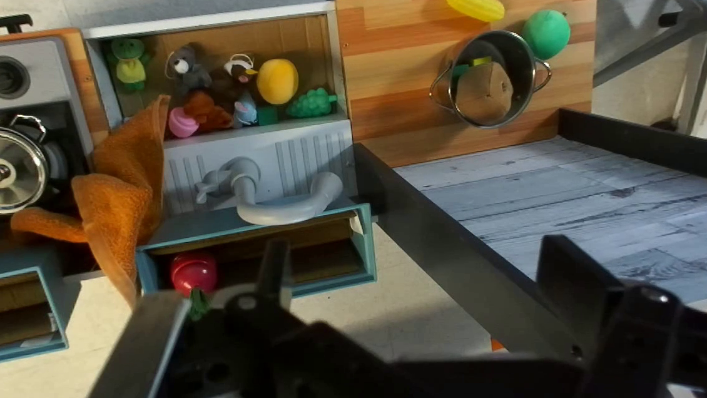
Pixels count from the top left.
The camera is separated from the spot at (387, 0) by 625 mm.
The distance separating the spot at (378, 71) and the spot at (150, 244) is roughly 375 mm.
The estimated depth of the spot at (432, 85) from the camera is 663 mm.
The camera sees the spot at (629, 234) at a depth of 418 mm.
